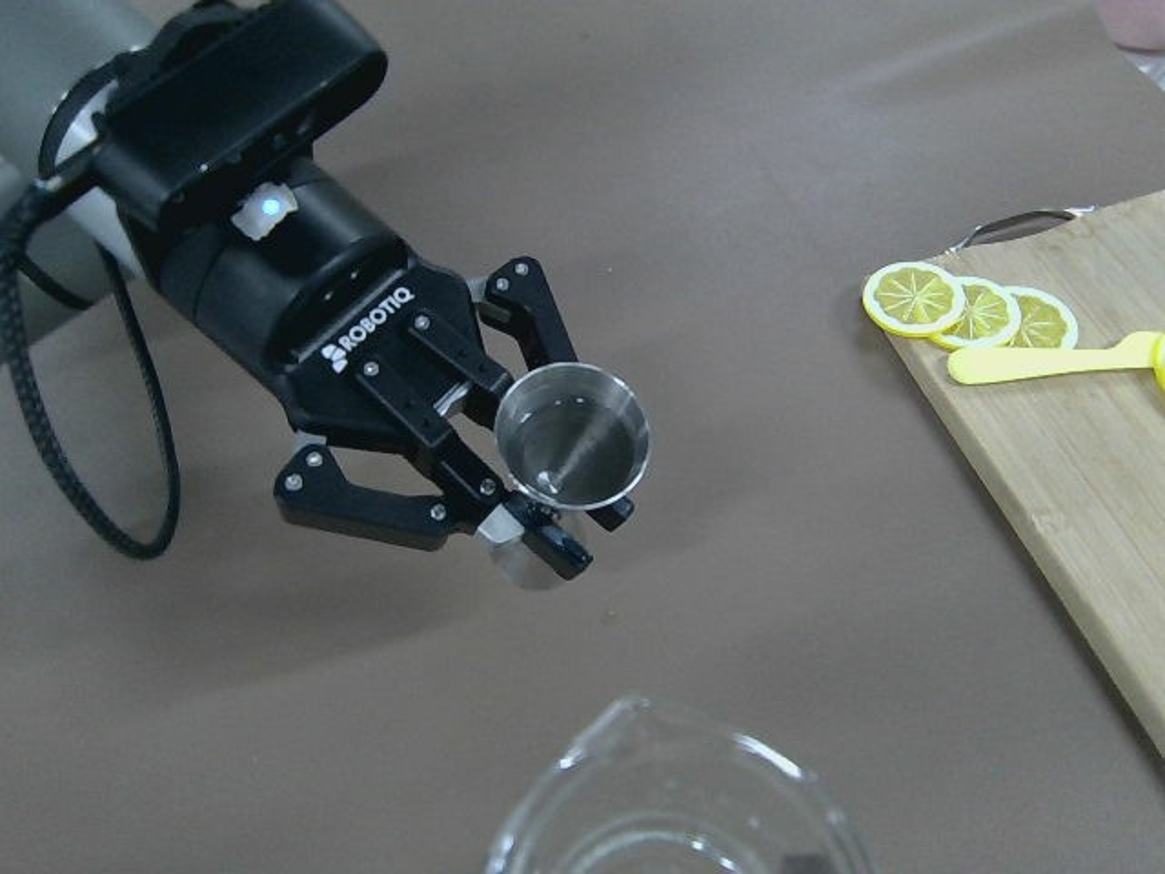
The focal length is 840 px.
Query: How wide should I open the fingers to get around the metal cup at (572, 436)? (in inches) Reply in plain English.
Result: Measured across, the metal cup at (572, 436) comes to 1.9 in.
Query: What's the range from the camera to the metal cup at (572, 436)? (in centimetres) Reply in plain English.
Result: The metal cup at (572, 436) appears at a camera distance of 27.3 cm.
